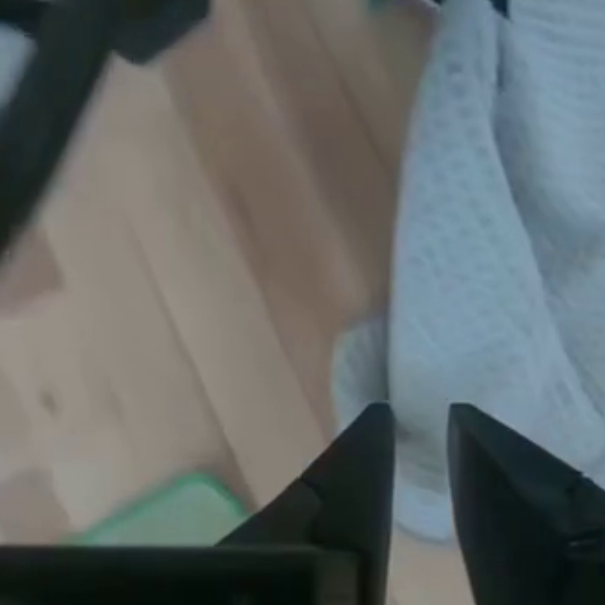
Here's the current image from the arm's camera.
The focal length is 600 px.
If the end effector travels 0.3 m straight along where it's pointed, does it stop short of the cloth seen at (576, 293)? Nope.
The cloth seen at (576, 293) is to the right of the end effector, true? Yep.
